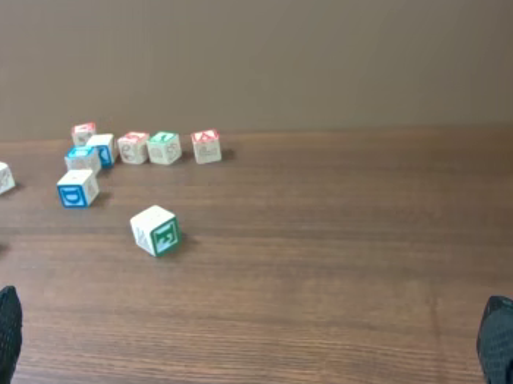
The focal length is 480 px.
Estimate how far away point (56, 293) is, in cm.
38.9
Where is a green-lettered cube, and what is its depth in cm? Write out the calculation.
Position in the image: (156, 227)
Opposite edges: (145, 209), (166, 251)
Size in the image = sqrt((166 - 145)^2 + (251 - 209)^2) = 47 px
True size ≈ 4.2 cm
Distance from the camera = focal length * true size / size in the image = 480 * 4.2 / 47 = 42.9 cm
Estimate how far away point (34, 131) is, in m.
0.692
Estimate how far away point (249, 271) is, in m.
0.389
